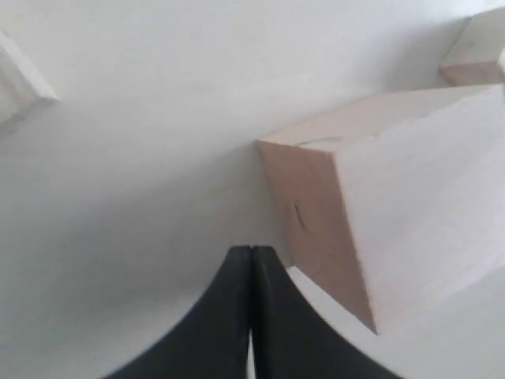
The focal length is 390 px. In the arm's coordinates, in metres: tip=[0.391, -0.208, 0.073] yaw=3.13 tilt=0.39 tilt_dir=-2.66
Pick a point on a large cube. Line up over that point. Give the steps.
Large cube: pixel (388, 183)
Spot straight below the gripper: (195, 204)
Offset right in the picture ≈ 0.055 m
Offset up in the picture ≈ 0.023 m
Picture right, in the arm's axes = (cos(yaw), sin(yaw)) = (cos(3.13), sin(3.13)) = (-1.000, 0.012)
Picture up, in the arm's axes = (-sin(yaw), cos(yaw)) = (-0.012, -1.000)
Move = offset right × picture right + offset up × picture up = 0.055 × (-1.000, 0.012) + 0.023 × (-0.012, -1.000) = (-0.055, -0.022) m
New position = tip + move = (0.391, -0.208) + (-0.055, -0.022) = (0.336, -0.230) m
Length of the move = √((-0.055)² + (-0.022)²) = 0.059 m
Lined up before moving (within 0.02 m)? 0.059 ≥ 0.02, so no
